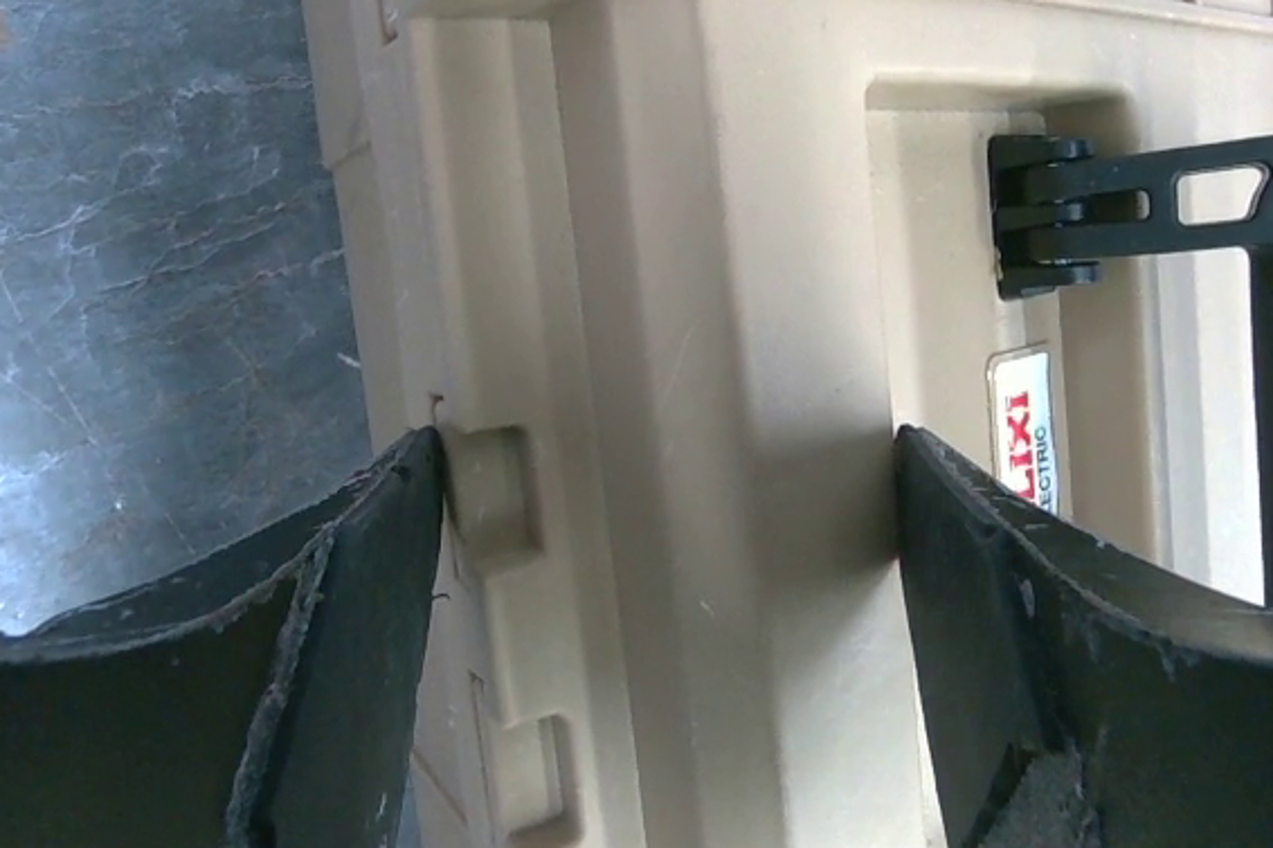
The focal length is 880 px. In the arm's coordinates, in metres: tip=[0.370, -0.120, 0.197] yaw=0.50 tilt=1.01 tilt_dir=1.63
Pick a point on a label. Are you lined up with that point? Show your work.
Label: pixel (1022, 403)
Going straight down, the gripper lands at: (676, 454)
Offset right in the image ≈ 0.097 m
Offset up in the image ≈ 0.004 m
Image right, in the arm's axes = (cos(yaw), sin(yaw)) = (cos(0.50), sin(0.50)) = (0.878, 0.479)
Image up, in the arm's axes = (-sin(yaw), cos(yaw)) = (-0.479, 0.878)
Move = offset right × image right + offset up × image up = 0.097 × (0.878, 0.479) + 0.004 × (-0.479, 0.878) = (0.083, 0.050) m
Target = tip + move = (0.370, -0.120) + (0.083, 0.050) = (0.453, -0.070) m
Length of the move = √(0.083² + 0.050²) = 0.097 m
Lined up (within 0.02 m)? 0.097 ≥ 0.02, so no
